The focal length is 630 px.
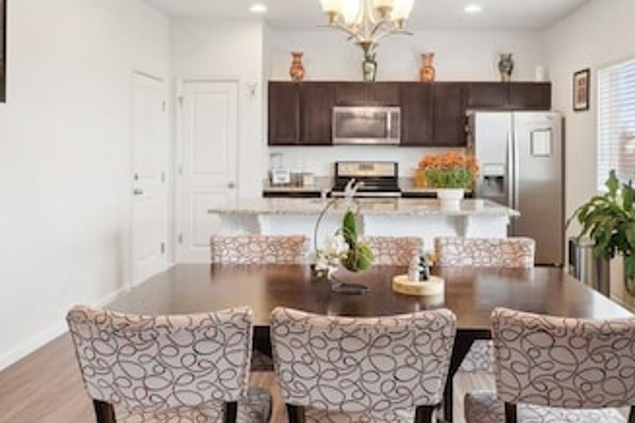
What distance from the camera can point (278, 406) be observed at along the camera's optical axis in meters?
3.26

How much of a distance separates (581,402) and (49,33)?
382cm

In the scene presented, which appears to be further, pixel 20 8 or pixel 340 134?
pixel 340 134

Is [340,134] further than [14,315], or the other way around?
[340,134]

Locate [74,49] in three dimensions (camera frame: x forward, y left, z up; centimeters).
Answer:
(447, 169, 115)

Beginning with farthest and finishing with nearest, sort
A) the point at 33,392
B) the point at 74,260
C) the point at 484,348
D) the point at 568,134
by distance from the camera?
1. the point at 568,134
2. the point at 74,260
3. the point at 33,392
4. the point at 484,348

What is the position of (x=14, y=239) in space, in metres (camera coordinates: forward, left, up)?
(3.89, 1.76, -0.15)

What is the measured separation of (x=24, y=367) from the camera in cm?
389

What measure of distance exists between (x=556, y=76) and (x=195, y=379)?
5.82m

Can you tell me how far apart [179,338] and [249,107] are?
196 inches

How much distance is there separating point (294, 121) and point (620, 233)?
381 centimetres

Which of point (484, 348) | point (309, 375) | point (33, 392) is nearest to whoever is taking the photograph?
point (309, 375)

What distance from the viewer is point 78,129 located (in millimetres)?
4574

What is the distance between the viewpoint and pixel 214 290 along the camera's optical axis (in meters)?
2.49

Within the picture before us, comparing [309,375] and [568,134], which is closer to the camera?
[309,375]

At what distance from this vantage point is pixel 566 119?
613cm

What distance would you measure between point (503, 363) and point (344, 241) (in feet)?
2.90

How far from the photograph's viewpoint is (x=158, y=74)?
20.1 ft

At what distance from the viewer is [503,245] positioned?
3066 mm

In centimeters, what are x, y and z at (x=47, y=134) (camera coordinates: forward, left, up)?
(416, 172, 51)

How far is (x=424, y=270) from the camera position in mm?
2393

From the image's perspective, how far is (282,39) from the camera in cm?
710

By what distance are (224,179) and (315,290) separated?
4.25m
